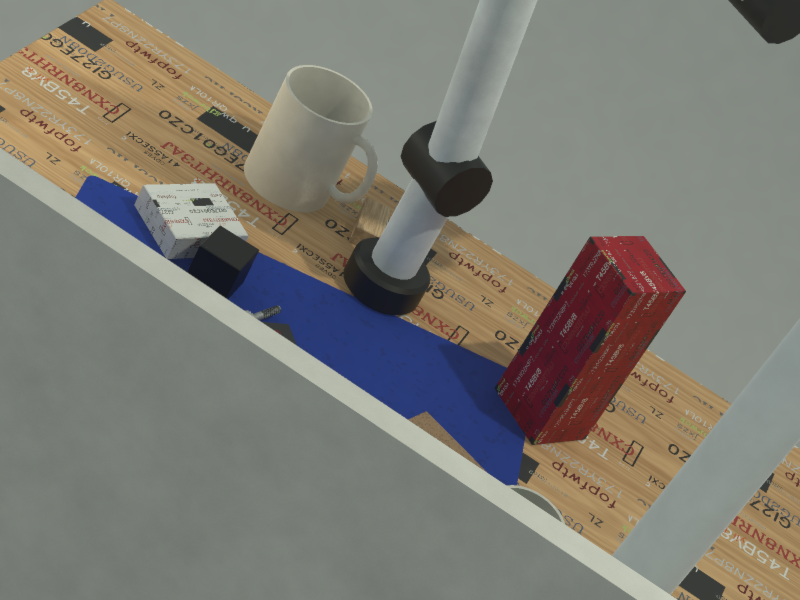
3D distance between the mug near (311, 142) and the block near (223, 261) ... 0.2 m
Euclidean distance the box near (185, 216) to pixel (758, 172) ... 2.7 m
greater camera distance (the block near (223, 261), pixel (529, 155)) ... pixel (529, 155)
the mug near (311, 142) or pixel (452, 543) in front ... pixel (452, 543)
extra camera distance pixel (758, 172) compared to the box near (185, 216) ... 2.5 m
